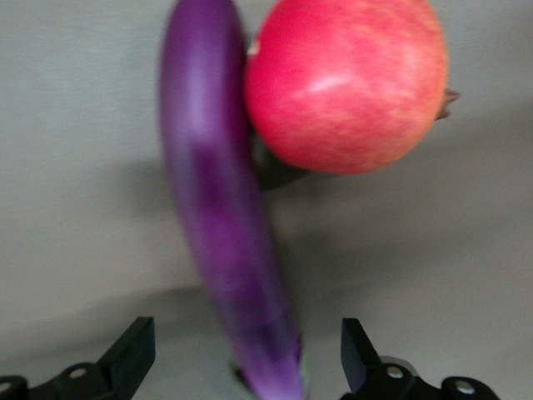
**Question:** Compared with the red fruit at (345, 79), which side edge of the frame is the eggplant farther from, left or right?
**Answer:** right

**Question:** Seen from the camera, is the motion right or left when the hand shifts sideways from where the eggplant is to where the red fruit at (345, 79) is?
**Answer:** right

